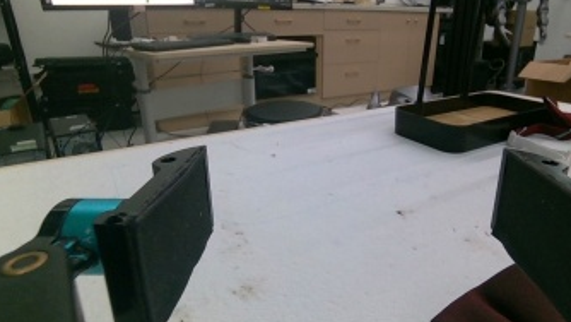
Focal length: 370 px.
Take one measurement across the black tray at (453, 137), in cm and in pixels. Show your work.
Physical size ≈ 18.4 cm
Opposite edges: (399, 134), (544, 109)
Apparent size = √((544 - 399)² + (134 - 109)²) = 147 px
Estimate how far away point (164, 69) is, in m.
1.96
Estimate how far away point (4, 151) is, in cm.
118.5
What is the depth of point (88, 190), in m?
0.30
